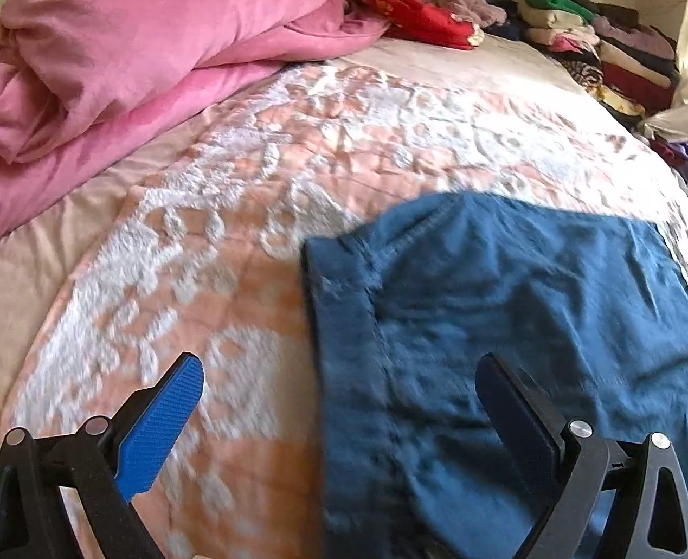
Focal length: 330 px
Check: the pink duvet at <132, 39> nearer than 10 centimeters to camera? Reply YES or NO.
NO
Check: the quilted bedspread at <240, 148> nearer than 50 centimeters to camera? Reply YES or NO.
YES
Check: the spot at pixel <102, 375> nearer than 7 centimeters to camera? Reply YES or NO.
NO
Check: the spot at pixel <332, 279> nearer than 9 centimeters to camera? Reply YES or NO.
NO
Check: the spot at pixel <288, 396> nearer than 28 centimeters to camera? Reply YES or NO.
YES
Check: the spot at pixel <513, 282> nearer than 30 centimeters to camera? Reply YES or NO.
YES
